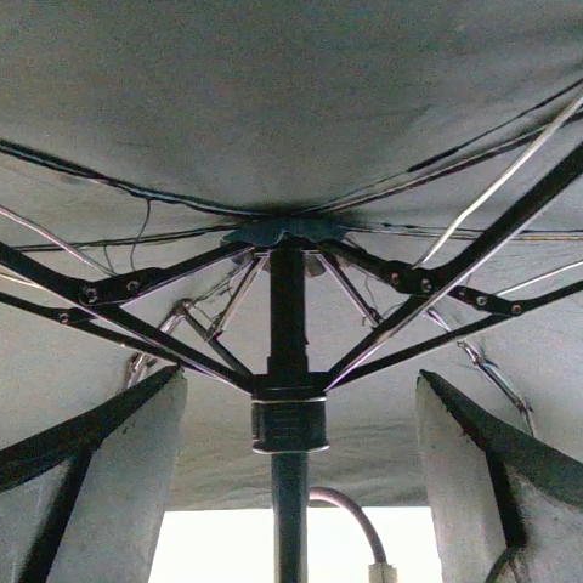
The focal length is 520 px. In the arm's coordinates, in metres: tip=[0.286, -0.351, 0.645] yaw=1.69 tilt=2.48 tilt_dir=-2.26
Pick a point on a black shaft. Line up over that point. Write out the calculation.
Black shaft: at (287, 364)
Going straight down, the gripper lands at: (298, 385)
Gap right in the image ≈ -0.005 m
Gap up in the image ≈ -0.003 m
Image right, in the arm's axes = (cos(yaw), sin(yaw)) = (cos(1.69), sin(1.69)) = (-0.119, 0.993)
Image up, in the arm's axes = (-sin(yaw), cos(yaw)) = (-0.993, -0.119)
Move = gap right × image right + gap up × image up = -0.005 × (-0.119, 0.993) + (-0.003) × (-0.993, -0.119) = (0.004, -0.005) m
Goal = tip + move = (0.286, -0.351) + (0.004, -0.005) = (0.290, -0.356) m
Length of the move = √(0.004² + (-0.005)²) = 0.006 m
Lined up already (within 0.02 m)? 0.006 < 0.02, so yes
